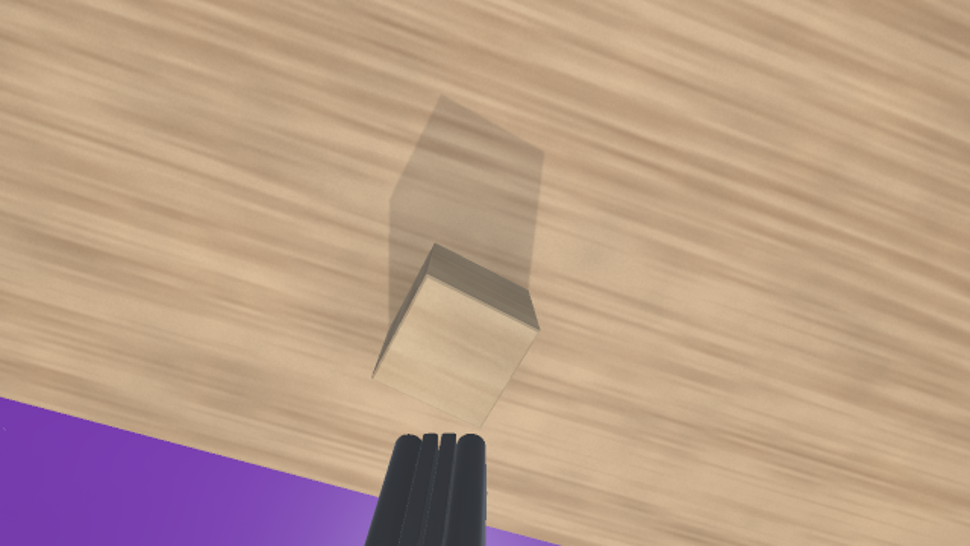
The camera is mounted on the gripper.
To aim the arm at pixel (118, 6), jog it 0.12 metres left and 0.09 metres up.
Relative to the fingertips, the closer of pixel (922, 252) and the block seen at (458, 337) is the block seen at (458, 337).
Taken left-right from the claw, pixel (632, 405) is located 0.07 metres right.
